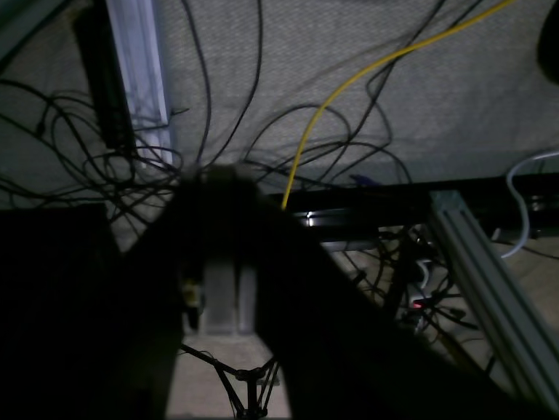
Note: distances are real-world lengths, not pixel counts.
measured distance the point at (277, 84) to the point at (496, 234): 52cm
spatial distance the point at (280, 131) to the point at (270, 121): 3cm
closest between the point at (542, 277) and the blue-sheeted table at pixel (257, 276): not visible
